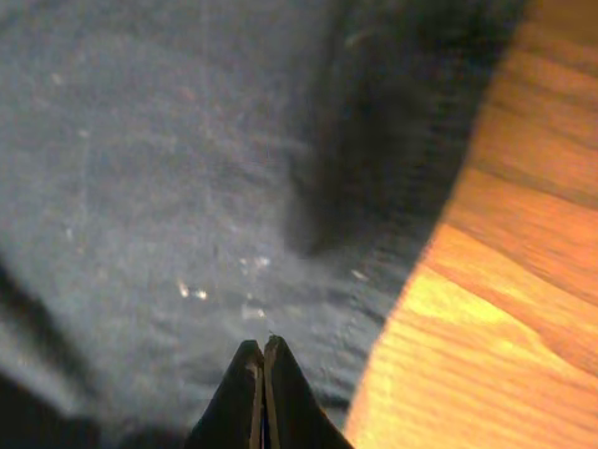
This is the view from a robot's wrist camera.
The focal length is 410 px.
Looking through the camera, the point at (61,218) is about 14 centimeters away.
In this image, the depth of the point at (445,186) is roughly 13 centimeters.
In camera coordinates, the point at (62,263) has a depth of 15 centimeters.
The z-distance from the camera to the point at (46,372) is 16 centimeters.
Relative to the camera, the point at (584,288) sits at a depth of 13 centimeters.
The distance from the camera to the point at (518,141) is 12 centimeters.
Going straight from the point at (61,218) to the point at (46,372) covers 7 centimeters.
